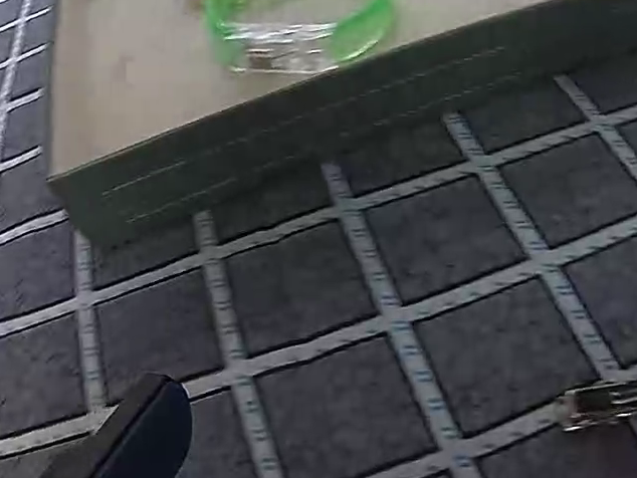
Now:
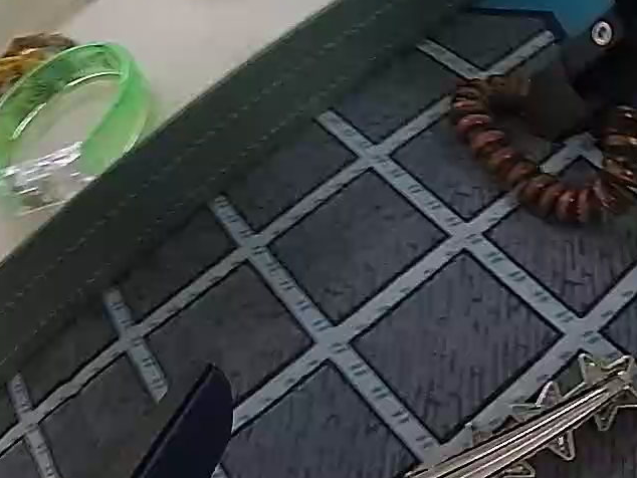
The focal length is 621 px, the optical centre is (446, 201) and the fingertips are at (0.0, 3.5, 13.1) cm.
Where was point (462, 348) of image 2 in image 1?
out of view
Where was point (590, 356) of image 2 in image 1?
out of view
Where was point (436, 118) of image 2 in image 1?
out of view
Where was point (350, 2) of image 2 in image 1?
out of view
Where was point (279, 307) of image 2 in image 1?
[499, 221]
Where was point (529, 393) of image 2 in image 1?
out of view
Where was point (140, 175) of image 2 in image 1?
[385, 75]
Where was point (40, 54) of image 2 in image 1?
out of view
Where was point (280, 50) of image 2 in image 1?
[534, 13]
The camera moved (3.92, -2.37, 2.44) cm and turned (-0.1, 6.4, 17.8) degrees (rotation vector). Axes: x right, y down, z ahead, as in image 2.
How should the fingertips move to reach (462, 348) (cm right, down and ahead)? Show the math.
Same point in image 1: out of view, so can't triangulate
Depth by eye: about 13.9 cm
Right of the camera = (x - centre x) * depth / focal length = (462 - 446) * 13.9 / 621 = 0.4 cm
Down from the camera = (y - centre y) * depth / focal length = (348 - 201) * 13.9 / 621 = 3.3 cm
Offset = (right, down, depth) - fingertips = (0.4, 3.3, 13.9) - (0.0, 3.5, 13.1) = (0.4, -0.2, 0.8) cm
Between the fingers? maybe
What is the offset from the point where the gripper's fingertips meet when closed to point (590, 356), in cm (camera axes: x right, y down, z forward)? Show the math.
Same point in image 1: out of view, so can't triangulate
Depth by eye: about 13.3 cm
Right of the camera: about 3.2 cm
Down from the camera: about 3.5 cm
Offset = (right, down, depth) - fingertips = (3.2, 3.5, 13.3) - (0.0, 3.5, 13.1) = (3.2, 0.0, 0.2) cm
Between the fingers? maybe
